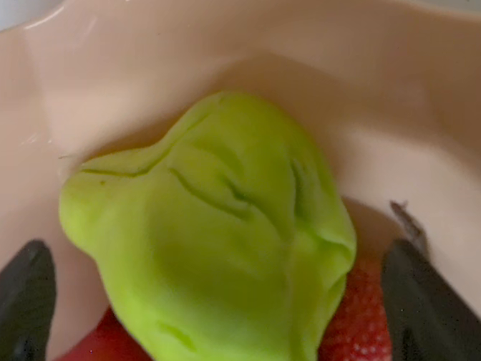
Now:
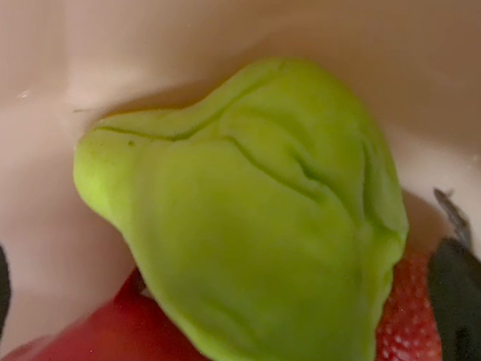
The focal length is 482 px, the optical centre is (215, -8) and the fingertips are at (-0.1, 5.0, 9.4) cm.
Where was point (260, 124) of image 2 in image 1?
[198, 156]
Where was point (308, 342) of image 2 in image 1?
[247, 350]
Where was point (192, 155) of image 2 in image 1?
[145, 189]
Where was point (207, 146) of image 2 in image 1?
[156, 179]
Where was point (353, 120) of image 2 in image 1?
[281, 143]
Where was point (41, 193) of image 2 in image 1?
[41, 232]
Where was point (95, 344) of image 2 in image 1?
out of view
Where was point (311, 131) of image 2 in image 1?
[240, 157]
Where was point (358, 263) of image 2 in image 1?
[283, 271]
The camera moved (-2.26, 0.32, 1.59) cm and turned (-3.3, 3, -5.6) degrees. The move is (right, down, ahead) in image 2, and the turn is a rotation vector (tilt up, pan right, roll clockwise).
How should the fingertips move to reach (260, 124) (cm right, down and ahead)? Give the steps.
In image 1: (198, 156)
Lens distortion: small
Without the rotation = (198, 156) rotated by (3.3, -3, 5.6) degrees = (159, 123)
Shift in x = 159 - 260 = -101 px
Pixels from centre = 159 - 215 = -56 px
Depth = (focal length × move right - pixels from centre × move ahead) / shift = (482 × (-2.26) - (-56) × 1.59) / (-101) = (-1089.32 - (-89.04)) / (-101) = -1000.28 / (-101) = 9.9 cm
Right of the camera = (x - centre x) × depth / focal length = (260 - 215) × 9.9 / 482 = 0.9 cm
Down from the camera = (y - centre y) × depth / focal length = (124 - (-8)) × 9.9 / 482 = 2.7 cm
From the fingertips = (right, down, depth) - fingertips = (0.9, 2.7, 9.9) - (-0.1, 5.0, 9.4) = (1.0, -2.3, 0.5) cm
Would the fingertips close on that exact spot? no
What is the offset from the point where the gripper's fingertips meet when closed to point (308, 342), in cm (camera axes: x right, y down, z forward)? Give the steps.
In image 1: (247, 350)
Lens distortion: small
Without the rotation = (247, 350) rotated by (3.3, -3, 5.6) degrees = (189, 309)
Shift in x = 189 - 308 = -119 px
Pixels from centre = 189 - 215 = -26 px
Depth = (focal length × move right - pixels from centre × move ahead) / shift = (482 × (-2.26) - (-26) × 1.59) / (-119) = (-1089.32 - (-41.34)) / (-119) = -1047.98 / (-119) = 8.8 cm
Right of the camera ≈ 1.7 cm
Down from the camera ≈ 6.0 cm
From the fingertips = (right, down, depth) - fingertips = (1.7, 6.0, 8.8) - (-0.1, 5.0, 9.4) = (1.8, 1.0, -0.6) cm
Would the fingertips close on that exact spot? yes
